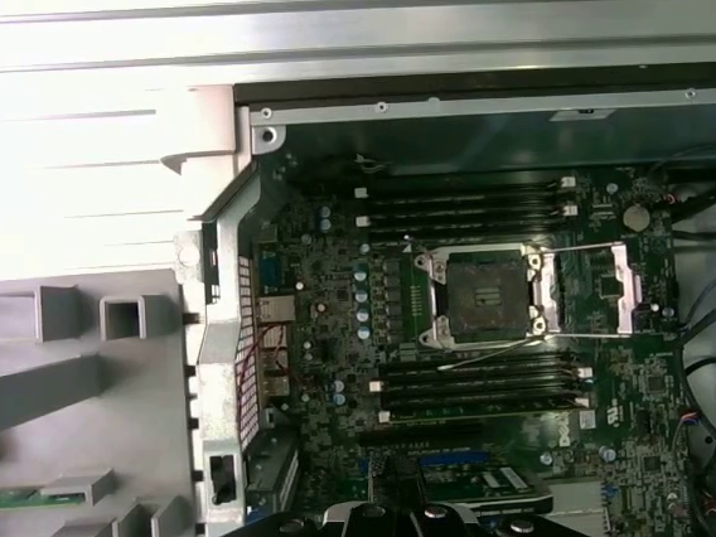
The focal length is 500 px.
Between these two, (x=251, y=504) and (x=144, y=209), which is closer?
(x=251, y=504)

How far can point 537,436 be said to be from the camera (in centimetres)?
35.8

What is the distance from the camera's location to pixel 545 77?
217 millimetres

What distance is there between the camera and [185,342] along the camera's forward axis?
379mm

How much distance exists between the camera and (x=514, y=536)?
97 millimetres

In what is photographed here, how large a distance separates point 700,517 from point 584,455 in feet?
0.270

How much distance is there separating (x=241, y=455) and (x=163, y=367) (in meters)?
0.191

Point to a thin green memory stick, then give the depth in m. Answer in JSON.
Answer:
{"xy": [8, 497], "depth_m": 0.351}

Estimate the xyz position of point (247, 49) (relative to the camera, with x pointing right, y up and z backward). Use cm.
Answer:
(-8.5, 17.0, -39.1)

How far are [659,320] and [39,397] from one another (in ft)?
1.386

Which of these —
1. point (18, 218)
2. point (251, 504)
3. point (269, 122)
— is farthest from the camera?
point (18, 218)

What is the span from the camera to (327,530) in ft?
0.340

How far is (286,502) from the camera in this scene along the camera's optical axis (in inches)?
11.00

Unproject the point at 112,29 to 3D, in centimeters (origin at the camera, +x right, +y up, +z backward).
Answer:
(-19.0, 18.6, -39.1)

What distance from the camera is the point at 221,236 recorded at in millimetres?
228

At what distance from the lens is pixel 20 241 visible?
38.2cm

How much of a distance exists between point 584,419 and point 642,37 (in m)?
0.300

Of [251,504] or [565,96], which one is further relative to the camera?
[251,504]
